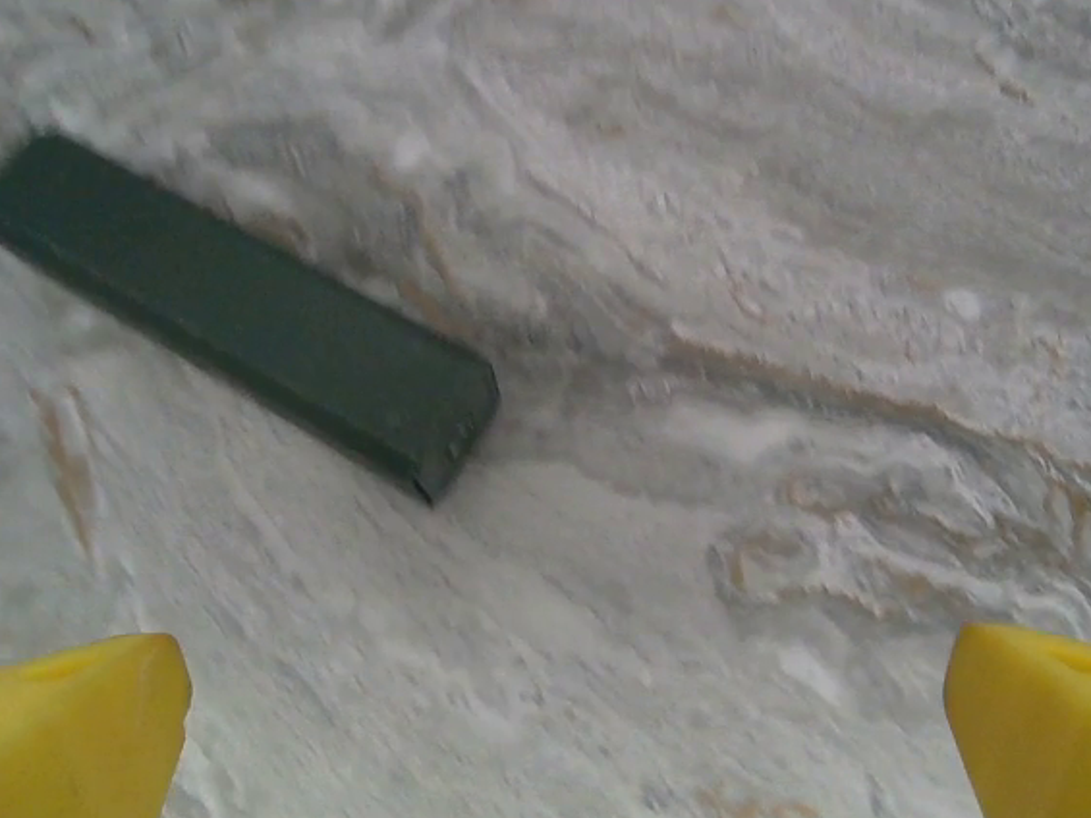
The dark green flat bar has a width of 3.6 cm.
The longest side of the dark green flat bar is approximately 15.4 cm.
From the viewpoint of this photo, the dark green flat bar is 19.1 cm away.
